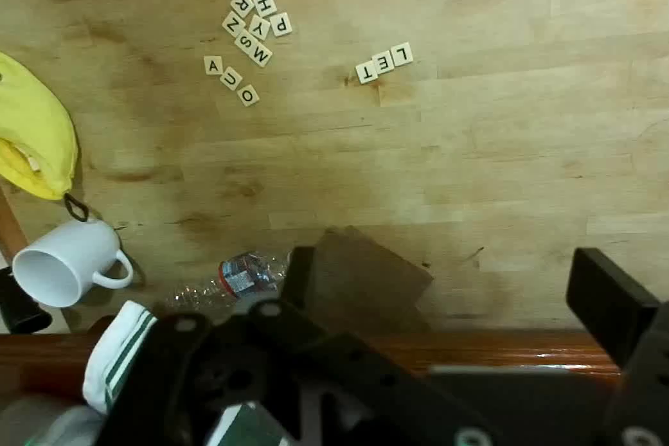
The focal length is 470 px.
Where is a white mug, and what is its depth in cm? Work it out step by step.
Pixel: (69, 263)
Endpoints: (57, 227), (82, 296)
Span in the image = sqrt((82 - 57)**2 + (296 - 227)**2) = 73 px
Actual span ~ 9.3 cm
Distance = focal length * actual span / span in the image = 470 * 9.3 / 73 = 59.9 cm
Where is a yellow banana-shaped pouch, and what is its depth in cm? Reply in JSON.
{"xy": [15, 118], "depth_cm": 51.8}
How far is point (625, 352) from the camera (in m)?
0.13
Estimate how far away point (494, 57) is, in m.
0.46
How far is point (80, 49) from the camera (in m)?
0.52
